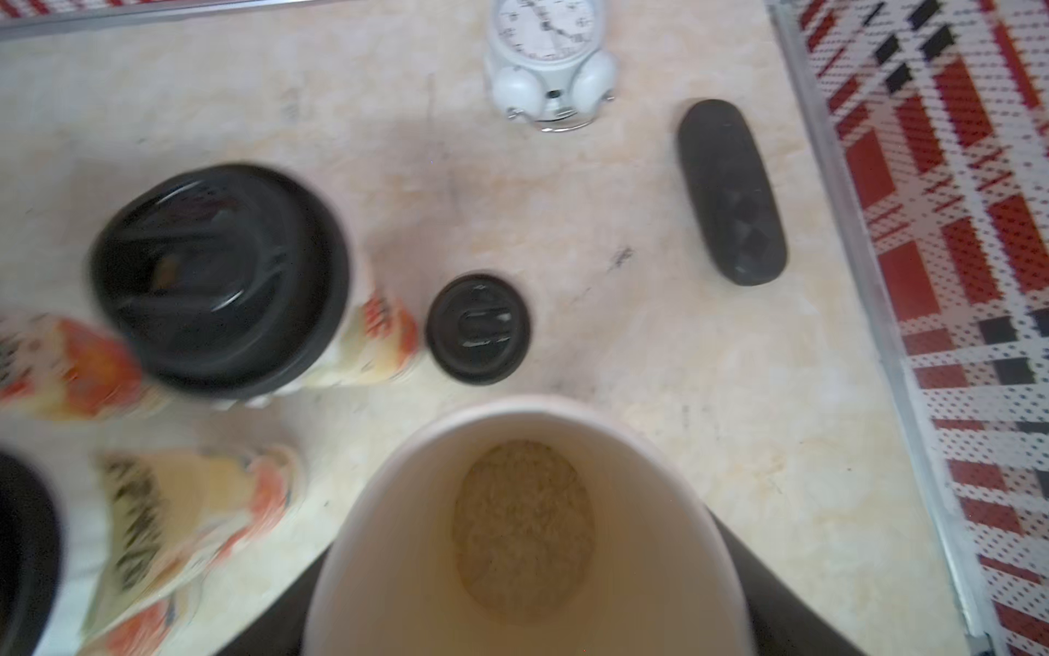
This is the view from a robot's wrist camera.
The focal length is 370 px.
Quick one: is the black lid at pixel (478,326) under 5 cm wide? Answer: no
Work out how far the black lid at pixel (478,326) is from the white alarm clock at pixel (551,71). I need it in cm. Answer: 21.2 cm or so.
